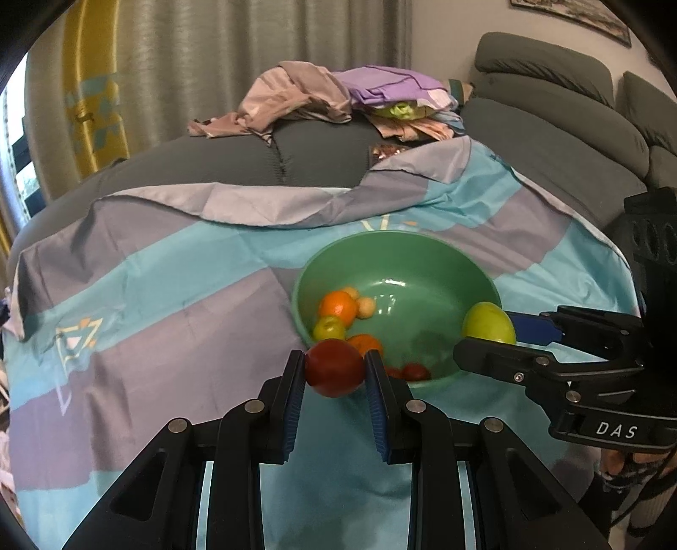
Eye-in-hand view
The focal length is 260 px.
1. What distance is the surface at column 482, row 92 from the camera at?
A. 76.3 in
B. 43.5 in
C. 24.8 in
C.
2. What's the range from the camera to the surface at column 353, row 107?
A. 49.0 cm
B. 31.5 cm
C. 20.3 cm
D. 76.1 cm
A.
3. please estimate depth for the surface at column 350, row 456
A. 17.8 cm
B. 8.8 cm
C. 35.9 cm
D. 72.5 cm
A.
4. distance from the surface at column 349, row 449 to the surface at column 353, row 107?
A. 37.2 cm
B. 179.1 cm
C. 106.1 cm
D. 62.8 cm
D.
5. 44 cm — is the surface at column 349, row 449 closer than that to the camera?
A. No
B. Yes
B.
